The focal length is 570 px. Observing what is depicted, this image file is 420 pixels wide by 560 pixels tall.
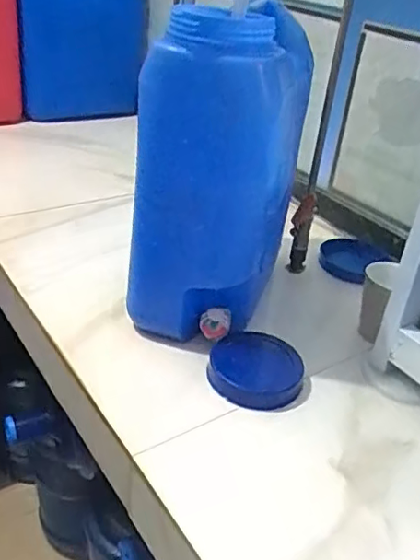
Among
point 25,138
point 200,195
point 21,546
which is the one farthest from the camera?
point 21,546

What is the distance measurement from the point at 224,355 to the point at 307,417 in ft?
0.41

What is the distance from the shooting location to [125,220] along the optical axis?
1.05 meters

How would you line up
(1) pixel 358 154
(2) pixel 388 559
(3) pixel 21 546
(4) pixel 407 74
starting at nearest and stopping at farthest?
(2) pixel 388 559
(4) pixel 407 74
(1) pixel 358 154
(3) pixel 21 546

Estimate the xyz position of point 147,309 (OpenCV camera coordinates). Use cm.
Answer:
(-8.3, 4.0, 77.1)

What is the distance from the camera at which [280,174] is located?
709 millimetres

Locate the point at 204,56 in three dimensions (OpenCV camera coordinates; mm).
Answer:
(-6, -232, 586)

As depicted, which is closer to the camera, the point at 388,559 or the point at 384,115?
the point at 388,559

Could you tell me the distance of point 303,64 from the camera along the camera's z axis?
79.2 centimetres

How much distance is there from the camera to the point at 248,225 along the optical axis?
0.69m

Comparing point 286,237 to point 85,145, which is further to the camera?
point 85,145

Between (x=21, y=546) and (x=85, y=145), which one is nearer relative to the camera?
(x=85, y=145)

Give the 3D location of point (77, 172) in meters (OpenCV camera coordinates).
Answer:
(-0.319, -0.259, 1.374)

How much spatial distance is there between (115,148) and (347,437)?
3.224 ft

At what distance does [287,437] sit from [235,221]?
10.04 inches

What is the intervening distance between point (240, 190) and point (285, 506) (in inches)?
13.43

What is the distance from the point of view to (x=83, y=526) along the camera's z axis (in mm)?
1358

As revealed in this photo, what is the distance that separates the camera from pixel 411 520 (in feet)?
1.94

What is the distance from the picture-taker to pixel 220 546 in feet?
1.81

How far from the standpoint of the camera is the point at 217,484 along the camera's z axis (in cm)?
60.1

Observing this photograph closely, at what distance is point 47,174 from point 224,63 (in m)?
0.92

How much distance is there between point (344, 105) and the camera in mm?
1039

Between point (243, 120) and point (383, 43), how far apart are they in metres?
0.46
